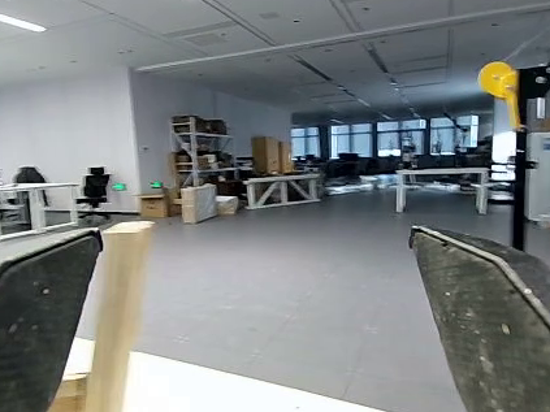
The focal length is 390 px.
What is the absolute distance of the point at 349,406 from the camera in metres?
0.426

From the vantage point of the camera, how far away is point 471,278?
0.249 ft

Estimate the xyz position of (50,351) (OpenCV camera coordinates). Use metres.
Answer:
(-0.043, 0.028, 0.072)

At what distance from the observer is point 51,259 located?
0.074 metres

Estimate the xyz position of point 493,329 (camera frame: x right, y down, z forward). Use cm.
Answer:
(3.7, 2.1, 6.9)

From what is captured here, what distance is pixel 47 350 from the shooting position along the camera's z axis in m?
0.071

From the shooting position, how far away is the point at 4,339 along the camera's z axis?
0.192 ft

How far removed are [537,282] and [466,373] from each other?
2.4 cm

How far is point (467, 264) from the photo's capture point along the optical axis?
0.077 metres

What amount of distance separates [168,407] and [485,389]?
0.430 m

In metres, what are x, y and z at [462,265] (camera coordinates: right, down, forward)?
(0.036, 0.012, 0.079)

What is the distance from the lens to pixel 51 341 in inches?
2.85

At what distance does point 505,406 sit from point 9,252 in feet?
0.288

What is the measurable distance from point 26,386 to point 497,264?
83 mm

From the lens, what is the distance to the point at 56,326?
2.92 inches

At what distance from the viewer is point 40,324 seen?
0.069 meters
